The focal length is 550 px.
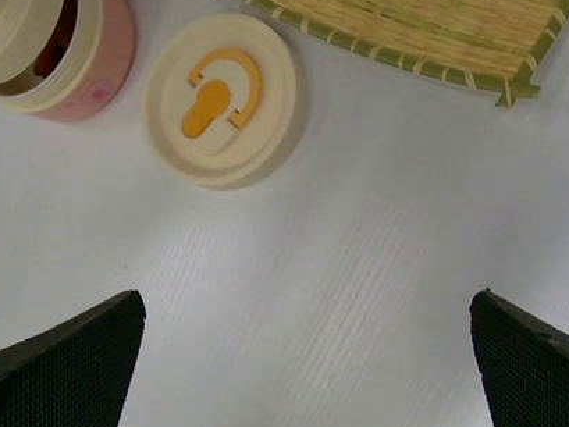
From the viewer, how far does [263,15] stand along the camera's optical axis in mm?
369

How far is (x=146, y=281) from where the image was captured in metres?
0.388

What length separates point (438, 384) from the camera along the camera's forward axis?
0.307m

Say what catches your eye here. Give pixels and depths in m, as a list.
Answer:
- pink lunch box pot (102, 63): 0.379 m

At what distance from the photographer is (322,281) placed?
0.339 meters

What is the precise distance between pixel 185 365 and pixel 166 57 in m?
0.210

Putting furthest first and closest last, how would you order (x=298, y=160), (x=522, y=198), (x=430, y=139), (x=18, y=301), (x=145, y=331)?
(x=18, y=301)
(x=145, y=331)
(x=298, y=160)
(x=430, y=139)
(x=522, y=198)

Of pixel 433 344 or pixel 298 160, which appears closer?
pixel 433 344

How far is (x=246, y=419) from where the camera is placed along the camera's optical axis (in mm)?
350

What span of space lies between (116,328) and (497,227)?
0.773ft

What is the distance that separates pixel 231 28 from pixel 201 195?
0.368ft

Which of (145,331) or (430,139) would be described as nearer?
(430,139)

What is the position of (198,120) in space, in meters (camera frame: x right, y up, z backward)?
(-0.056, 0.061, -0.363)

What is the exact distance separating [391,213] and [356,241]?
0.027m

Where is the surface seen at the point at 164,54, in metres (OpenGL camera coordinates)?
(-0.082, 0.109, -0.381)

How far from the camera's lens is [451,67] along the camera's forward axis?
0.307m

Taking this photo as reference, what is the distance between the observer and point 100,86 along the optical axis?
39.1cm

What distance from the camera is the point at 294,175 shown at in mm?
352
